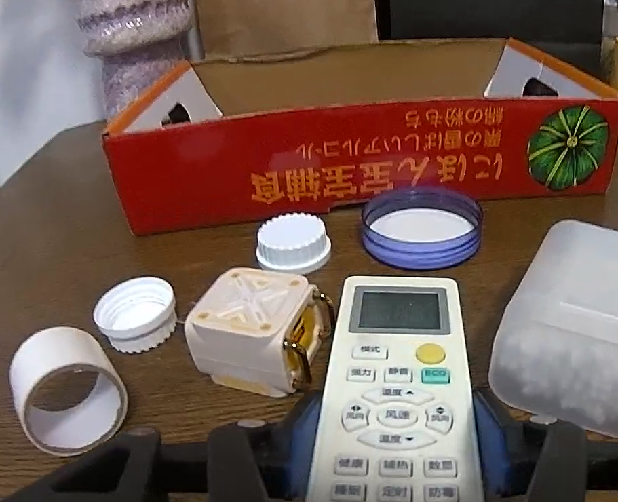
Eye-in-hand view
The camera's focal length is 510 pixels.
Query: Please determine how far apart the surface at (322, 81) and the surface at (174, 395) are. Give it in mm. Leave out the unit.
Result: 372
Query: Report the depth value at the surface at (322, 81). Give it in mm. Leave out the unit.
Result: 487
Query: Which is the closer of the two, the surface at (205, 1) or the surface at (600, 467)?
Result: surface at (600, 467)
Query: Camera-to-surface at (197, 340) range, in mm? Leave out the unit.
Result: 191
